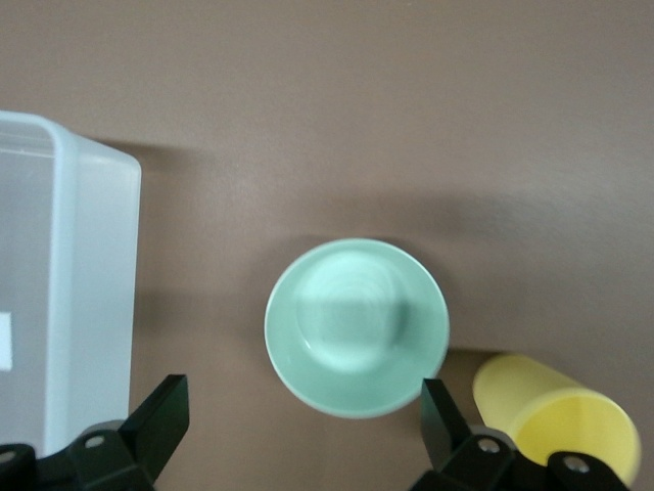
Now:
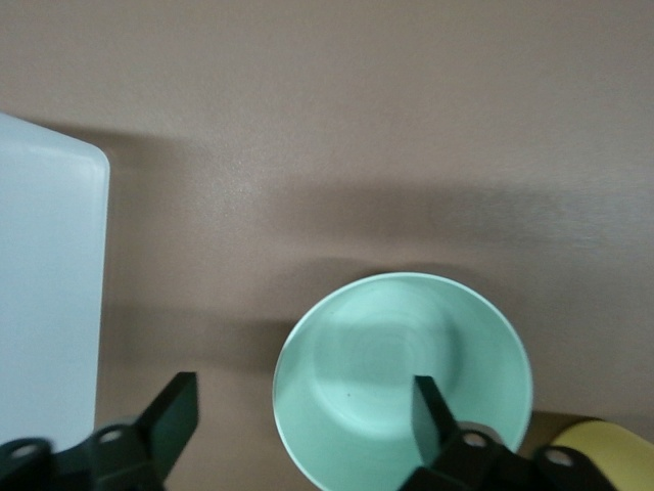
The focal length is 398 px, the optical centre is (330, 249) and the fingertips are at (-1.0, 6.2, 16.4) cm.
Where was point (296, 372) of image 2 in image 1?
[282, 320]
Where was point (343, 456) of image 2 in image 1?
[321, 382]
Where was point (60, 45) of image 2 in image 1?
[104, 81]
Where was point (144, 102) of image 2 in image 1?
[166, 122]
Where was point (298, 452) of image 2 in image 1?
[286, 374]
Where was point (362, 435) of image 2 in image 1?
[334, 370]
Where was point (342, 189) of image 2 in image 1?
[315, 184]
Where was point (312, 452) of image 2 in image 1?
[298, 377]
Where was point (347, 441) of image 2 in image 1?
[324, 373]
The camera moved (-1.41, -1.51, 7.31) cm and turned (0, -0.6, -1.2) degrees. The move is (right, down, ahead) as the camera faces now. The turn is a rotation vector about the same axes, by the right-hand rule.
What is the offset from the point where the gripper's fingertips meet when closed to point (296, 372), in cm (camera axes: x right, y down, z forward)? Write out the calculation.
Same point in image 1: (282, 320)
Lens distortion: small
Corrected for the turn = (282, 320) rotated by (0, 0.6, 1.2) degrees = (285, 319)
Shift in y = 319 - 372 = -53 px
Pixels from centre = 319 - 249 = 70 px
Depth = (focal length * move down - pixels from centre * move ahead) / shift = (398 * (-1.51) - 70 * 7.31) / (-53) = (-600.98 - 511.7) / (-53) = -1112.68 / (-53) = 21.0 cm
Right of the camera = (x - centre x) * depth / focal length = (296 - 330) * 21.0 / 398 = -1.8 cm
Down from the camera = (y - centre y) * depth / focal length = (372 - 249) * 21.0 / 398 = 6.5 cm
From the fingertips = (right, down, depth) - fingertips = (-1.8, 6.5, 21.0) - (-1.0, 6.2, 16.4) = (-0.8, 0.3, 4.6) cm
Would the fingertips close on that exact spot? no
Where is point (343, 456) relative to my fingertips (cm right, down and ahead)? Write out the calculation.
Same point in image 1: (321, 382)
Lens distortion: small
Corrected for the turn = (321, 382) rotated by (0, 0.6, 1.2) degrees = (322, 382)
Shift in y = 382 - 456 = -74 px
Pixels from centre = 382 - 249 = 133 px
Depth = (focal length * move down - pixels from centre * move ahead) / shift = (398 * (-1.51) - 133 * 7.31) / (-74) = (-600.98 - 972.23) / (-74) = -1573.21 / (-74) = 21.3 cm
Right of the camera = (x - centre x) * depth / focal length = (343 - 330) * 21.3 / 398 = 0.7 cm
Down from the camera = (y - centre y) * depth / focal length = (456 - 249) * 21.3 / 398 = 11.1 cm
From the fingertips = (right, down, depth) - fingertips = (0.7, 11.1, 21.3) - (-1.0, 6.2, 16.4) = (1.7, 4.9, 4.9) cm
Would the fingertips close on that exact spot? no
